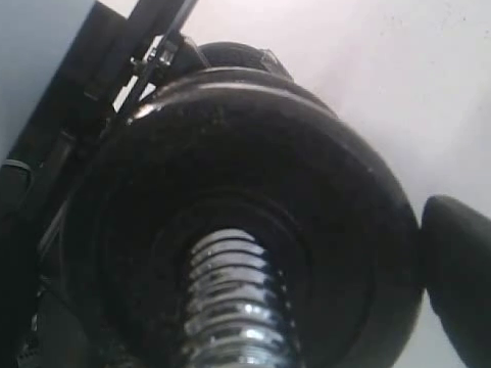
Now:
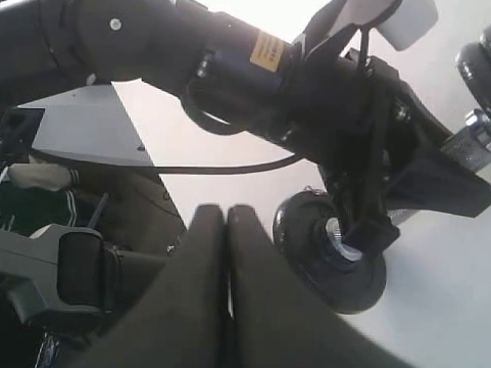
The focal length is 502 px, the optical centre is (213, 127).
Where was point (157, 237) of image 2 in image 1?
hidden
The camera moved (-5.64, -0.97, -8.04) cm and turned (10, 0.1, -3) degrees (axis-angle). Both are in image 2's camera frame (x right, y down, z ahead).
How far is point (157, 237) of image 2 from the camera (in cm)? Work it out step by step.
Same point in image 1: hidden, so can't triangulate
Estimated depth ≈ 216.5 cm
